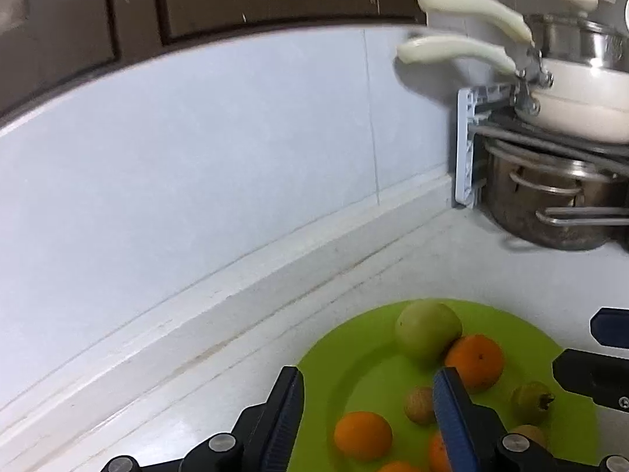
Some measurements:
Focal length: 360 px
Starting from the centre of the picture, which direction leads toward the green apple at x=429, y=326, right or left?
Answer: right
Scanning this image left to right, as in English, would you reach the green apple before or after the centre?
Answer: after
